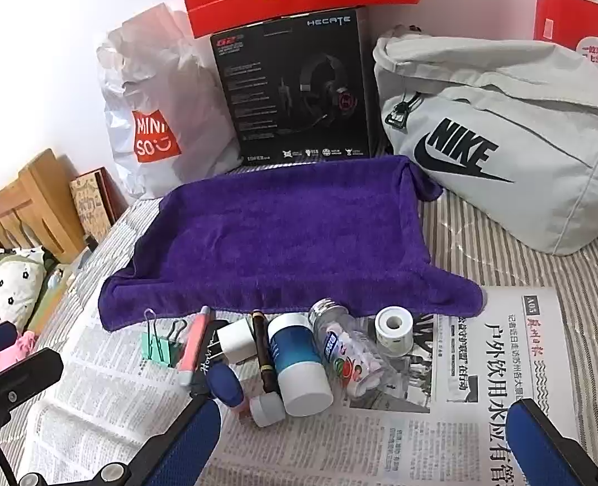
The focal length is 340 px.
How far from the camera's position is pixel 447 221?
361 millimetres

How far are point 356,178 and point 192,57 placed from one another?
1.031 feet

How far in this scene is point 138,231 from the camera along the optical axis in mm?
512

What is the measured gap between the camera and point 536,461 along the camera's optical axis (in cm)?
6.3

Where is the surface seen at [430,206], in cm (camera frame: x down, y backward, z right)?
(-4.7, -38.7, 15.4)

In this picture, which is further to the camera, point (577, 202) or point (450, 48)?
point (450, 48)

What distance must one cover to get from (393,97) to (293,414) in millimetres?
408

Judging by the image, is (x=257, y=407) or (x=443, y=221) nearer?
(x=257, y=407)

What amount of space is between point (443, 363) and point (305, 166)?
0.30 m

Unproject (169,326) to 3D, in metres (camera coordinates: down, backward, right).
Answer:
(0.082, -0.338, -0.140)

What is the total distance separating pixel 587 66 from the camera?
8.33 inches

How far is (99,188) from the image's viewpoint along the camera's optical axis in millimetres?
805

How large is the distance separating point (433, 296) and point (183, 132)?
16.11 inches

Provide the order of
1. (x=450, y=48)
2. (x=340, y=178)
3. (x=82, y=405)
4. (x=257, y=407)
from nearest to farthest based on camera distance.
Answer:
(x=257, y=407) < (x=82, y=405) < (x=450, y=48) < (x=340, y=178)

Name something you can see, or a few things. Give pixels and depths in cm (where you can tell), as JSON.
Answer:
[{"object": "clear candy bottle", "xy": [354, 353]}, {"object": "white tape roll", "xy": [394, 329], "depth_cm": 25.0}, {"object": "grey Nike bag", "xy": [541, 146], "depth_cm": 24.7}]

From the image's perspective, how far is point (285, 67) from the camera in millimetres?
434

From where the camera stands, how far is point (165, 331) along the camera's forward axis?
0.34 metres

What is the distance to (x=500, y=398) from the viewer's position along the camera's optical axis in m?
0.20
